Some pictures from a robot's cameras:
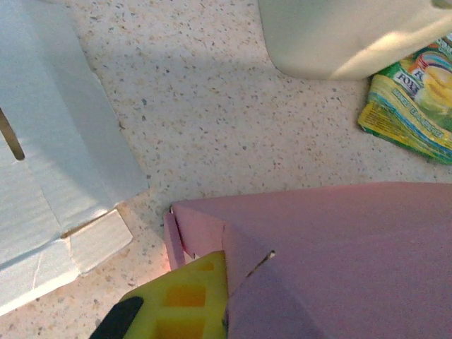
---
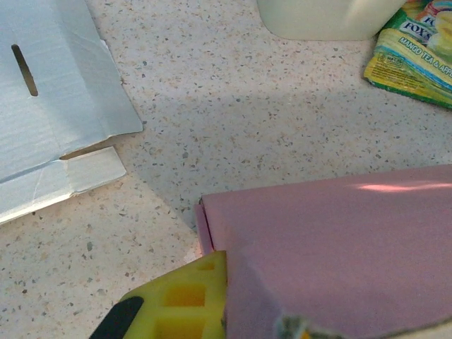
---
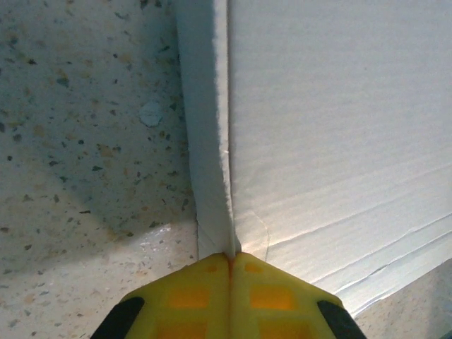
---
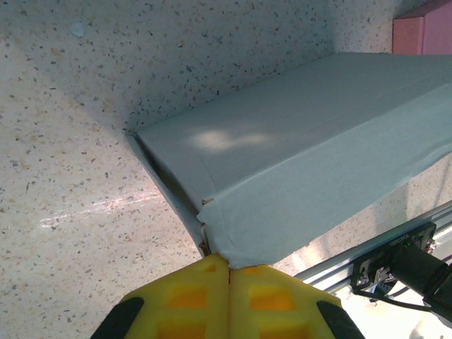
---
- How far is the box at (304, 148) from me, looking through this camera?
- 101 mm
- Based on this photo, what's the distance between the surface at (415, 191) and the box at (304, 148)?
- 422 mm
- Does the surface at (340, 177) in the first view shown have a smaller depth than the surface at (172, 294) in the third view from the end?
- Nope
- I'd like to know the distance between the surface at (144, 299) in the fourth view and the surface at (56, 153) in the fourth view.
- 154 mm
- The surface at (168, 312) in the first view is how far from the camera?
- 58 mm
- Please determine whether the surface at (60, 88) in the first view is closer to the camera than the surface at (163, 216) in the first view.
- Yep
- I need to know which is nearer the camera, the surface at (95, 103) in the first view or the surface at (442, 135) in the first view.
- The surface at (95, 103) in the first view
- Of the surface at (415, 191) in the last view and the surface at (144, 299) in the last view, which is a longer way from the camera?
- The surface at (415, 191) in the last view
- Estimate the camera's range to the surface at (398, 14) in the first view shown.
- 161 mm
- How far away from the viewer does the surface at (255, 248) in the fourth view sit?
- 90 mm
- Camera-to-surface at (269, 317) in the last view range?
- 57 mm
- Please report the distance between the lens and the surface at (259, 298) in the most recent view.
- 68 mm
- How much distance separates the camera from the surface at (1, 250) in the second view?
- 164 mm
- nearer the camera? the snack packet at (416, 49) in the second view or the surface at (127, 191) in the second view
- The surface at (127, 191) in the second view
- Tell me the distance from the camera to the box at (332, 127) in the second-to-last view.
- 122 mm
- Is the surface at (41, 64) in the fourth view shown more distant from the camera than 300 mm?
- Nope
